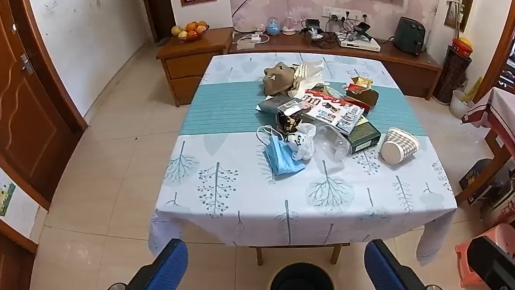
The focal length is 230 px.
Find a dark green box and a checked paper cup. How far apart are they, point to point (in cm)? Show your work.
Dark green box: pixel (365, 138), depth ≈ 48.2 cm
Checked paper cup: pixel (399, 145), depth ≈ 45.0 cm
Difference in the image plane ≈ 7.3 cm
Depth difference = 48.2 - 45.0 = 3.2 cm
Straight-line distance = sqrt(difference in the image plane^2 + depth difference^2) = sqrt(7.3^2 + 3.2^2) = 8.0 cm
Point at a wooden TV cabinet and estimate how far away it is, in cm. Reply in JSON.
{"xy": [307, 47], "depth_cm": 145.9}
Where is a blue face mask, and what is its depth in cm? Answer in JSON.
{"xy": [282, 157], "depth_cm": 45.7}
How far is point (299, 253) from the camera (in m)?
1.021
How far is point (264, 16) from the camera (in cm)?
153.7
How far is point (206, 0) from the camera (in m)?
1.307
